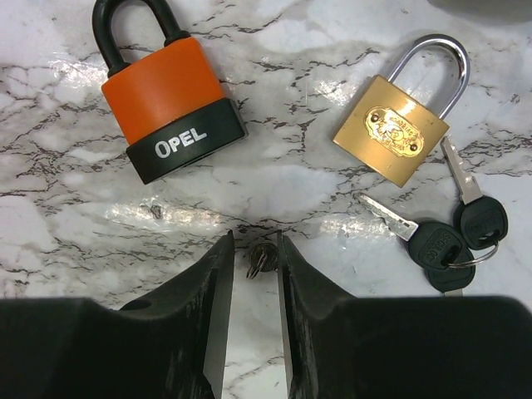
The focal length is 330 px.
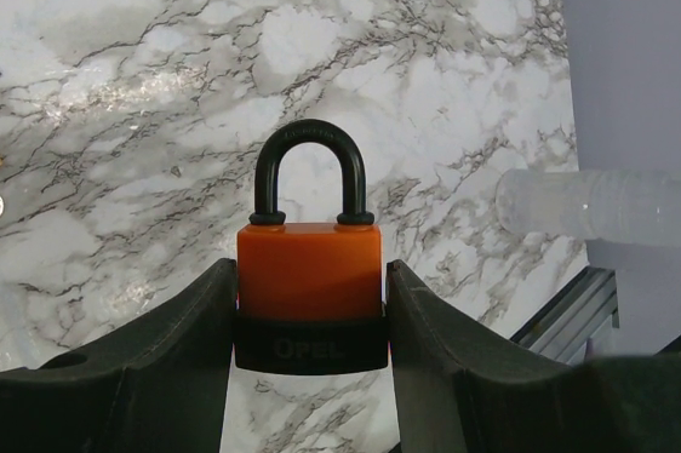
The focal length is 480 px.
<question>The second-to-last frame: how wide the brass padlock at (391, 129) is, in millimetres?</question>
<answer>That'd be about 36 mm.</answer>
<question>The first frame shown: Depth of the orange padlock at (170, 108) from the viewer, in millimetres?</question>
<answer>Somewhere near 118 mm.</answer>
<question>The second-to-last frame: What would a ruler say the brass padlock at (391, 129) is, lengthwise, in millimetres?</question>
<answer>Estimated 57 mm.</answer>
